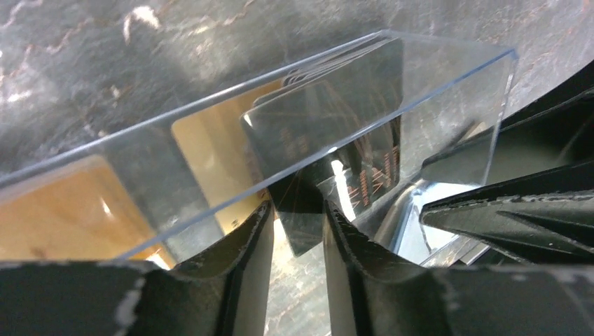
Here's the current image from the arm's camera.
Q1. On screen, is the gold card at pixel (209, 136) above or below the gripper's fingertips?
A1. above

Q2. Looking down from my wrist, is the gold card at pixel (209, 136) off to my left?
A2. yep

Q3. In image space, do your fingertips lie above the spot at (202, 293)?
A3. yep

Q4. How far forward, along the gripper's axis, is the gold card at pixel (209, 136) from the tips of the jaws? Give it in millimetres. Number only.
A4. 9

